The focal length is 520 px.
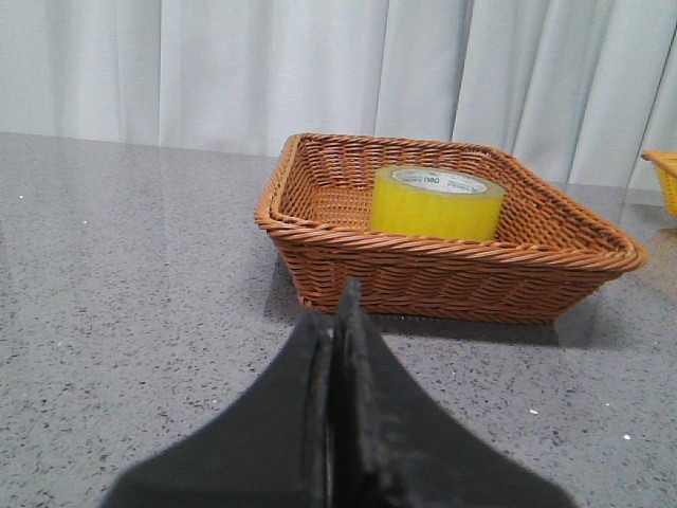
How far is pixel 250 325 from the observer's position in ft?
1.047

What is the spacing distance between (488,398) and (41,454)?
20.7 cm

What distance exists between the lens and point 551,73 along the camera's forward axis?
74.3cm

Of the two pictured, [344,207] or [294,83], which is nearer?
[344,207]

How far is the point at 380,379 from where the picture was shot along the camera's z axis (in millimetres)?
85

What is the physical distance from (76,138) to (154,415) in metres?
0.647

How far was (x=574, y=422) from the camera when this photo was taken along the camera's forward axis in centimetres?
26.0

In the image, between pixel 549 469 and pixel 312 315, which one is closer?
pixel 312 315

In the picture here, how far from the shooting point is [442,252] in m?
0.291

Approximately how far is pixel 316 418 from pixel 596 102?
2.639 feet

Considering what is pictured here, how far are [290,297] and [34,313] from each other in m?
0.154

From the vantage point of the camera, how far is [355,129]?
766mm

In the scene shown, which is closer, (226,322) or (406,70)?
(226,322)

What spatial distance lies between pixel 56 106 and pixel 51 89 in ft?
0.078

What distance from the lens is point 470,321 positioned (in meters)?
0.348

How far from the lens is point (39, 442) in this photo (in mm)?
217

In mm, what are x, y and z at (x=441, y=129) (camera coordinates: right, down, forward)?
(151, -149, 768)

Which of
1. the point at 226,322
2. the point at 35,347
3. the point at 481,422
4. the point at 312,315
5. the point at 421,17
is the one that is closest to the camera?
the point at 312,315

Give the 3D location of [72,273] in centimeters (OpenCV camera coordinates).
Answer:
(-18.6, 3.0, 36.4)

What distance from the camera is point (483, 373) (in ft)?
0.961

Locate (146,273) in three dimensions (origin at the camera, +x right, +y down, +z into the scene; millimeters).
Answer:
(-139, 31, 374)

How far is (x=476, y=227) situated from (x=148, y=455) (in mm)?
286

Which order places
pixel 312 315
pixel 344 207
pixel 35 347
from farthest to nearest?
pixel 344 207, pixel 35 347, pixel 312 315
